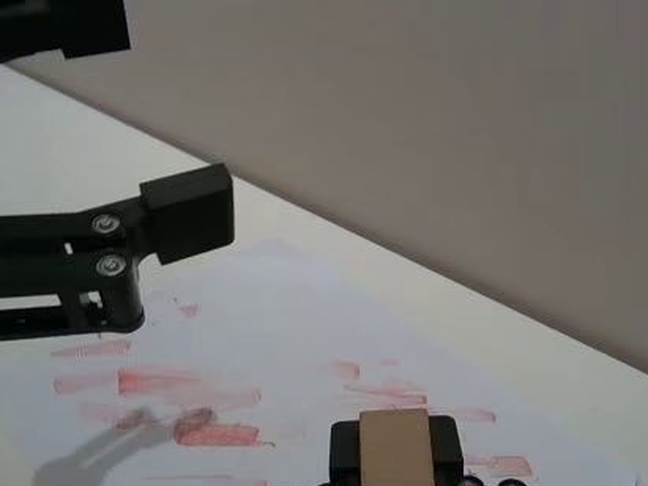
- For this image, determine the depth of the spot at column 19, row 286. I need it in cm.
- 13.3 centimetres.
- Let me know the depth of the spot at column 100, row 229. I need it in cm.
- 13.6 centimetres.
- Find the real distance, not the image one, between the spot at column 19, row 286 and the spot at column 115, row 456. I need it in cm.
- 19.4 centimetres.
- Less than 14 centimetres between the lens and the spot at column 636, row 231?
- Nope.
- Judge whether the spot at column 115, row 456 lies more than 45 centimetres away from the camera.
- Nope.
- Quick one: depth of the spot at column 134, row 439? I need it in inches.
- 12.1 inches.
